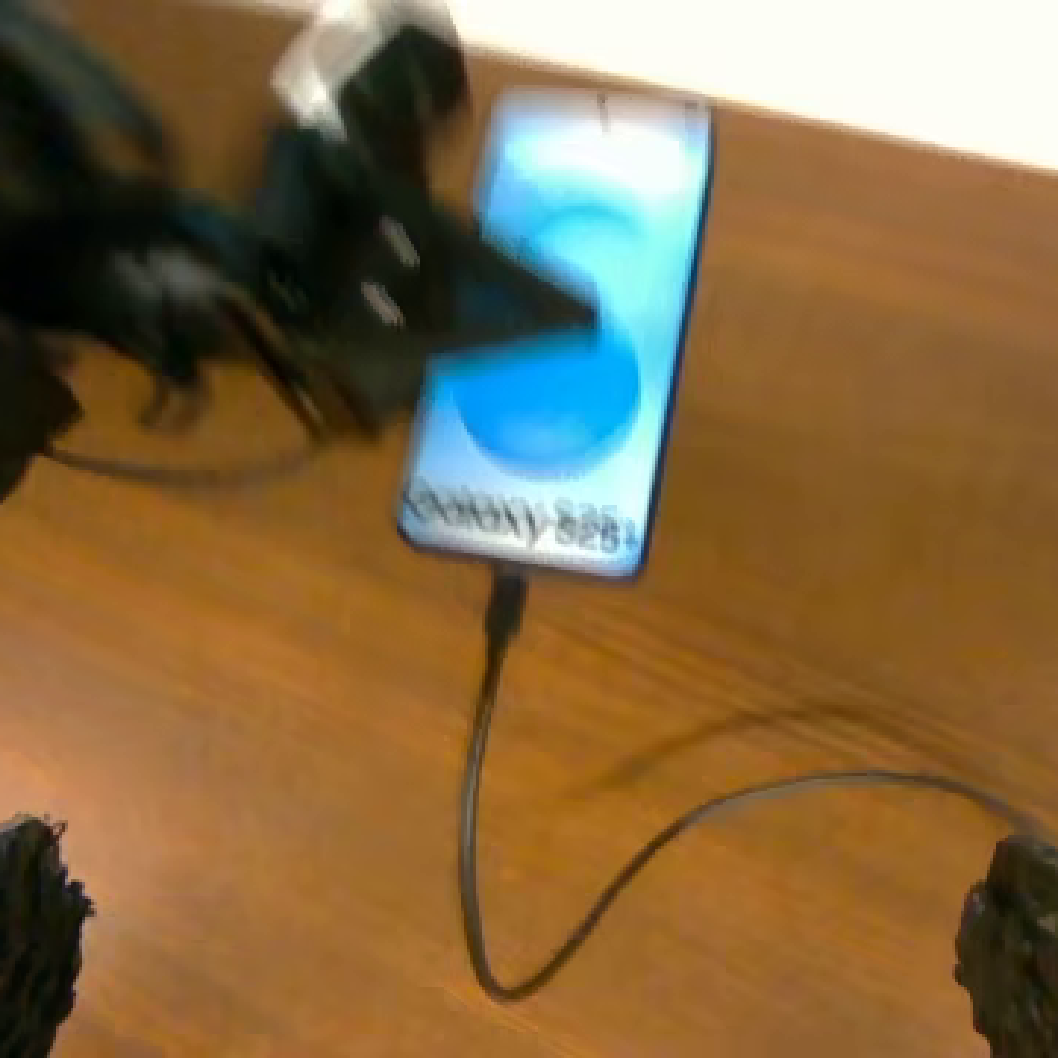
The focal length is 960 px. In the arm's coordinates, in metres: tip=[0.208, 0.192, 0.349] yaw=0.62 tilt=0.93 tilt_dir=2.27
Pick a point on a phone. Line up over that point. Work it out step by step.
Phone: at (542, 427)
Going straight down, the gripper lands at: (618, 1008)
Gap right in the image: about -0.012 m
Gap up in the image: about 0.146 m
Image right, in the arm's axes = (cos(yaw), sin(yaw)) = (cos(0.62), sin(0.62)) = (0.814, 0.581)
Image up, in the arm's axes = (-sin(yaw), cos(yaw)) = (-0.581, 0.814)
Move = gap right * image right + gap up * image up = -0.012 * (0.814, 0.581) + 0.146 * (-0.581, 0.814) = (-0.095, 0.112) m
Target = tip + move = (0.208, 0.192) + (-0.095, 0.112) = (0.113, 0.304) m
Distance to move = sqrt((-0.095)^2 + 0.112^2) = 0.147 m
Lined up to begin with (within 0.02 m)? 0.147 >= 0.02, so no
